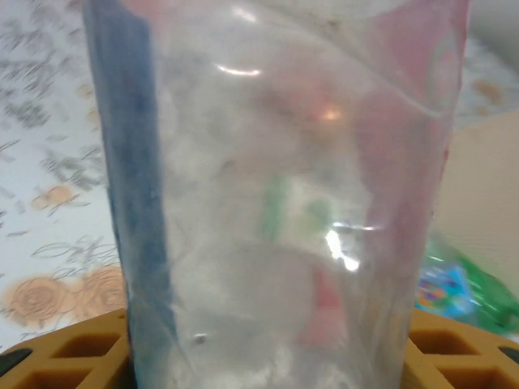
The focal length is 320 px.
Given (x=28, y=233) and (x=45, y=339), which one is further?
(x=28, y=233)

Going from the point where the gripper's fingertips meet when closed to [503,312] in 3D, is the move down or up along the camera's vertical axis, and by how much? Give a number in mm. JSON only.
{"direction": "down", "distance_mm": 96}

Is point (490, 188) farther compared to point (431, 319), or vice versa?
point (490, 188)

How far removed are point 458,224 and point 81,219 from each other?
391mm

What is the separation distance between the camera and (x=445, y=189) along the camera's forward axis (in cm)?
39.3

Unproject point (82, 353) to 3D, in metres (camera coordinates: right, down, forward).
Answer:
(-0.040, 0.036, 0.072)

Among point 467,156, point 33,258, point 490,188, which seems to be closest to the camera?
point 33,258

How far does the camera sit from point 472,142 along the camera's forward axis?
15.16 inches

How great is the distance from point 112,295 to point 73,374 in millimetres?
178

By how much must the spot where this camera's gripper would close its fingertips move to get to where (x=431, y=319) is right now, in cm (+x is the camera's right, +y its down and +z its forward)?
(3.9, -0.6, -2.0)

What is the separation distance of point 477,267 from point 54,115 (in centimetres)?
43.5

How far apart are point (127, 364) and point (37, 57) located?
0.234 meters

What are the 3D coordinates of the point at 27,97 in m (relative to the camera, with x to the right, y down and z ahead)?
(-0.152, -0.065, 0.210)

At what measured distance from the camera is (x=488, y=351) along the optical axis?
0.061 m

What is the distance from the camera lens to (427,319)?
7.4 cm

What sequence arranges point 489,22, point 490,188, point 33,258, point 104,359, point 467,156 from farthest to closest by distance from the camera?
point 489,22, point 467,156, point 490,188, point 33,258, point 104,359

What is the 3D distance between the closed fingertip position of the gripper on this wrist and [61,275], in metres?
0.173

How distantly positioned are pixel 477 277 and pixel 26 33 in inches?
18.34

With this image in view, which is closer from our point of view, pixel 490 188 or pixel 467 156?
pixel 490 188

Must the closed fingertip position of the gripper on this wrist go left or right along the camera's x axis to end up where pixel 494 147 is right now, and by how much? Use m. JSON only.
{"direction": "right", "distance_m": 0.267}

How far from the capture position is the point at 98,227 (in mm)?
221

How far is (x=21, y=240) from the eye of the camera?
200 mm

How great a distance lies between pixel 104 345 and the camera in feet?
0.232

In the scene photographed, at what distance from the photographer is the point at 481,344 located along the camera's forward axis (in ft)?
0.207

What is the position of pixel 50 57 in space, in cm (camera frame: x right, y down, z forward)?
(-14.3, -9.5, 21.9)

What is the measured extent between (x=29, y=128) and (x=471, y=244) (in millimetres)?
447

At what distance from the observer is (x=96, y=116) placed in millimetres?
229
